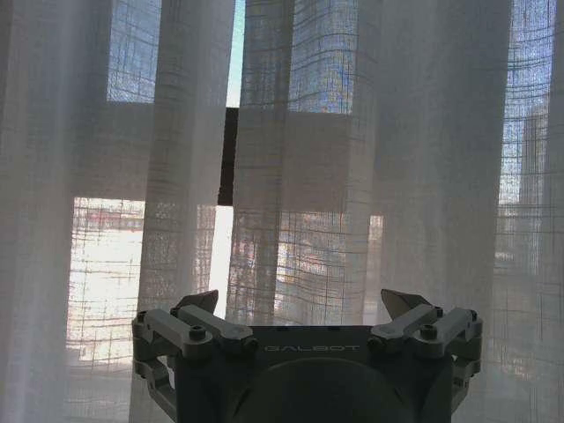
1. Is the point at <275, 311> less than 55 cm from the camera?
Yes.
